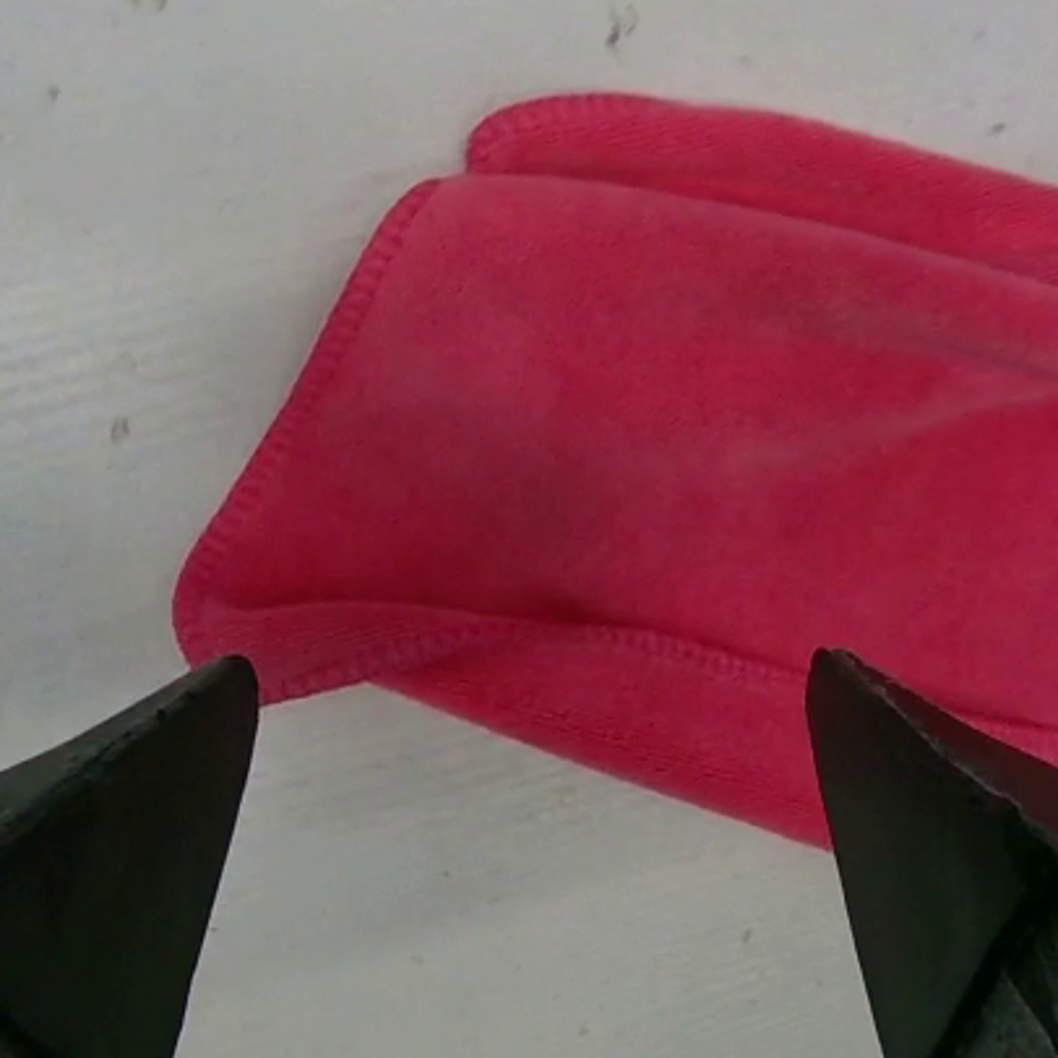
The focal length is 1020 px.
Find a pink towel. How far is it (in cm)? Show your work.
Location: (681, 400)
Opposite edges: (767, 825), (940, 159)
Apparent size = sqrt((940 - 767)^2 + (825 - 159)^2) = 688 px
Physical size: about 15.1 cm
Depth = focal length * physical size / apparent size = 1020 * 15.1 / 688 = 22.4 cm
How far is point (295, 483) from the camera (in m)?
0.203
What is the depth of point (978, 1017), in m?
0.089
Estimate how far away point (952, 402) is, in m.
0.219
